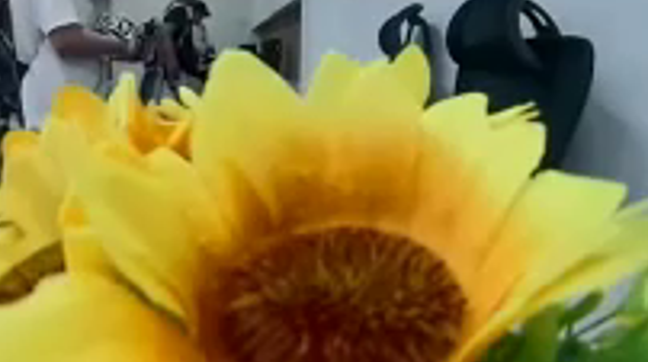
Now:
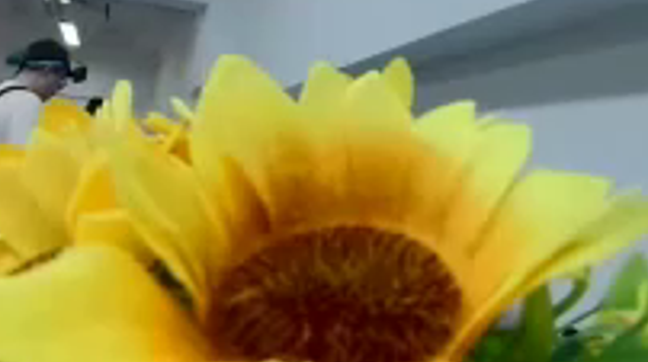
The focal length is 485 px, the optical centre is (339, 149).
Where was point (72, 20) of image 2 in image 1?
out of view
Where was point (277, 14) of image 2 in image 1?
out of view
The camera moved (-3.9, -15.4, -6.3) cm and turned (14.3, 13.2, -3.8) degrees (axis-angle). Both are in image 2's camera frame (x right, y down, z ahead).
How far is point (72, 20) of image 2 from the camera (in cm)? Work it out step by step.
In image 1: out of view, so can't triangulate
Estimated depth ≈ 388.8 cm
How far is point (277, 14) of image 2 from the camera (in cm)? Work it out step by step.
In image 1: out of view, so can't triangulate
Estimated depth ≈ 201.5 cm
